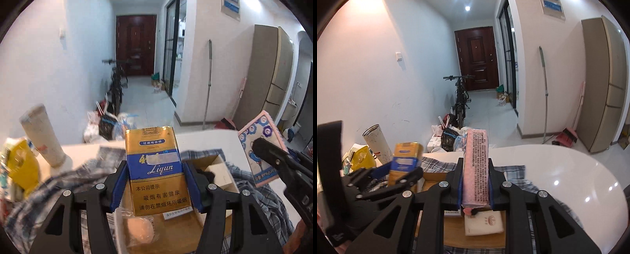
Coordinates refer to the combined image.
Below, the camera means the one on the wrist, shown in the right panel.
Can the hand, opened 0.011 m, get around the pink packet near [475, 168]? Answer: nope
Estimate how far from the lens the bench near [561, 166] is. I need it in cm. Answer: 29.4 cm
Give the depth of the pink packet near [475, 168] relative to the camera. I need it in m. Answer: 0.097 m
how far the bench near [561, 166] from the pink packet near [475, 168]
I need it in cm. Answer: 35.2 cm
